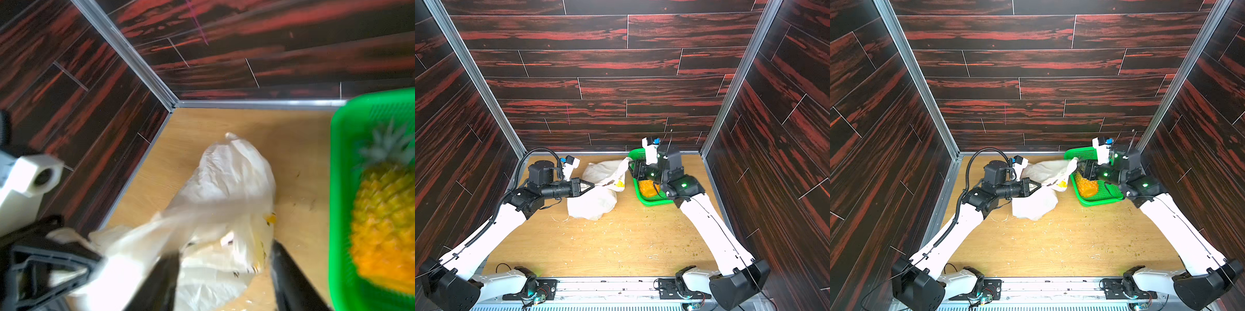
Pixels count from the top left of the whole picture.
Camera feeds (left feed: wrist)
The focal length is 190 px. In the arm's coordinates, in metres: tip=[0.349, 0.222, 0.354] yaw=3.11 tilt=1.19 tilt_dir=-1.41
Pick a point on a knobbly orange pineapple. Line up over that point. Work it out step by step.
Knobbly orange pineapple: pixel (397, 222)
Spot straight below the gripper: (308, 299)
Gap right in the picture: about 0.141 m
Gap up in the picture: about 0.068 m
Picture right, in the arm's axes = (cos(yaw), sin(yaw)) = (cos(3.11), sin(3.11)) = (-1.000, 0.032)
Picture up, in the arm's axes = (-sin(yaw), cos(yaw)) = (-0.032, -1.000)
Move = gap right * picture right + gap up * picture up = 0.141 * (-1.000, 0.032) + 0.068 * (-0.032, -1.000) = (-0.143, -0.063) m
Goal = tip + move = (0.349, 0.222) + (-0.143, -0.063) = (0.206, 0.159) m
Distance to move = sqrt((-0.143)^2 + (-0.063)^2) = 0.156 m
Lined up already (within 0.02 m)? 0.156 >= 0.02, so no
